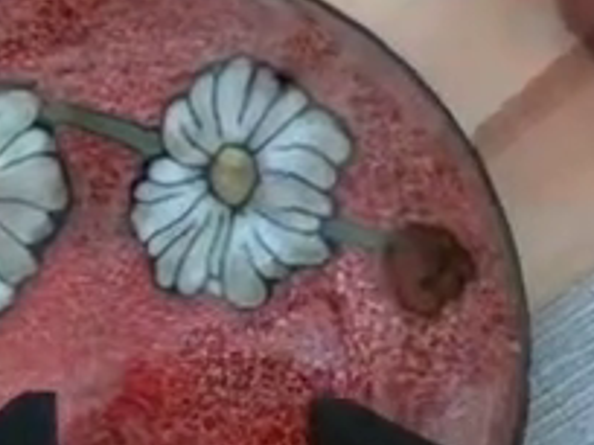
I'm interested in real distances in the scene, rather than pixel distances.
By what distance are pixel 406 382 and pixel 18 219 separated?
0.115 meters

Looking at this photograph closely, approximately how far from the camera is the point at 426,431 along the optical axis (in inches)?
9.69

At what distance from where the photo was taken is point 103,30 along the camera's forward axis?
266 mm

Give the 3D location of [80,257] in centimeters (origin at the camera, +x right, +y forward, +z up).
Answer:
(-6.1, 25.9, -1.0)

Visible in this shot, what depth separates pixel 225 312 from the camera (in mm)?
257

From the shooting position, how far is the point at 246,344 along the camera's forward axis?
10.07 inches

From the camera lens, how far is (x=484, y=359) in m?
0.244

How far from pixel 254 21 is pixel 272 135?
0.031 metres

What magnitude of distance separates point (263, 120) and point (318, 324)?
58 mm

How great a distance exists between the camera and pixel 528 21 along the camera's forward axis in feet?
0.945

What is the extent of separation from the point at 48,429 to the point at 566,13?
23.1cm

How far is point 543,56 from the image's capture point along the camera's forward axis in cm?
28.6

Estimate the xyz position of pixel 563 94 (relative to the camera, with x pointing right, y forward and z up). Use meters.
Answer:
(0.072, 0.284, 0.035)

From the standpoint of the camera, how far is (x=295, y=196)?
263 mm

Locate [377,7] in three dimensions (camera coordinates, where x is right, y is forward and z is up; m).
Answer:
(0.021, 0.288, 0.062)

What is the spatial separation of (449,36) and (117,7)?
9.5 centimetres

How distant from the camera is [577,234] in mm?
277

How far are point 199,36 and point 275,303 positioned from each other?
0.254 feet
